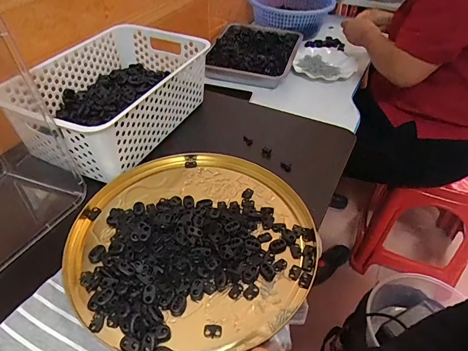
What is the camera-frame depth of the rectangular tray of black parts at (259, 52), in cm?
103.1
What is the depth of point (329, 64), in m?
1.015
